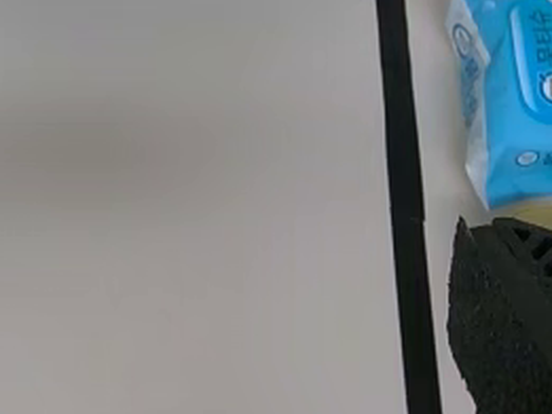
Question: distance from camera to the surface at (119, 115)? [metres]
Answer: 0.494 meters

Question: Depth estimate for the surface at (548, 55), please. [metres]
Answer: 0.461 meters

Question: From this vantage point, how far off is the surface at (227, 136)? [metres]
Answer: 0.493 meters

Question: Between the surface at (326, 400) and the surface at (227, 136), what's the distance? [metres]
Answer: 0.163 meters

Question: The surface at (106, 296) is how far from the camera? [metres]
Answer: 0.448 meters

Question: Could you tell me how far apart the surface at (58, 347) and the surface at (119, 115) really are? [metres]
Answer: 0.144 meters

